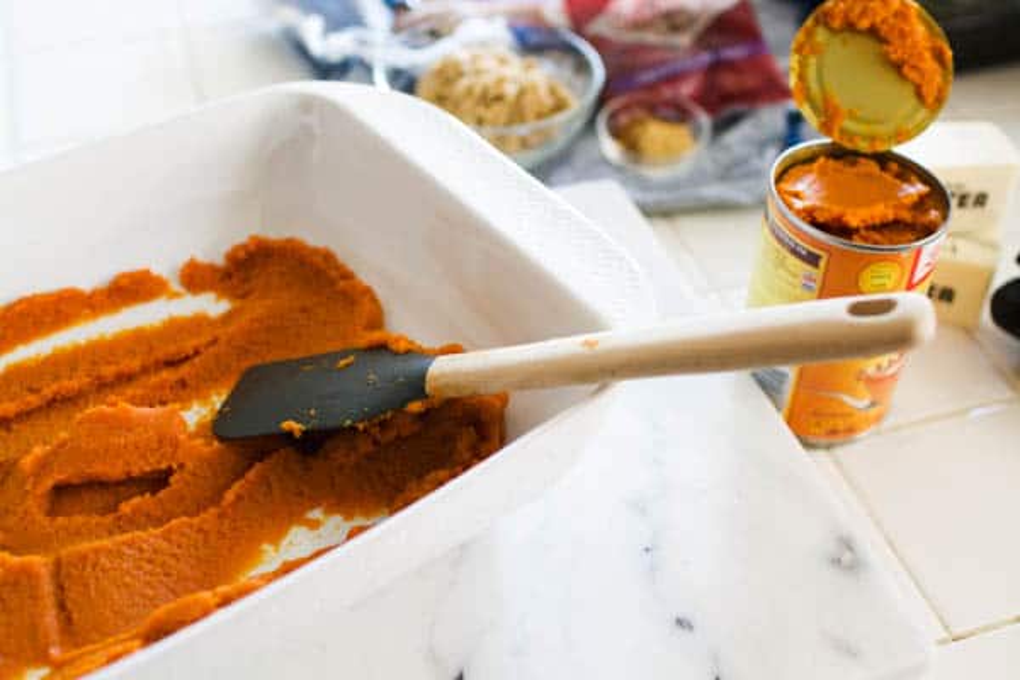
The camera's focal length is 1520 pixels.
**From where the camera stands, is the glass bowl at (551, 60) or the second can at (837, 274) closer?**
the second can

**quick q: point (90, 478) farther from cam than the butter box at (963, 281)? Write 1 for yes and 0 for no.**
0

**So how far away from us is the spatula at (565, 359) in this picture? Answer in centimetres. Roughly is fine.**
55 centimetres

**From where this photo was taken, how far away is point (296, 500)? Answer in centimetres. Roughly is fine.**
62 centimetres

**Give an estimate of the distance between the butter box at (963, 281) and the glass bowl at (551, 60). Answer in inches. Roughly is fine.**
12 inches

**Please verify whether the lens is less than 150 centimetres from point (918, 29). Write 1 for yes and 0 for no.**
1

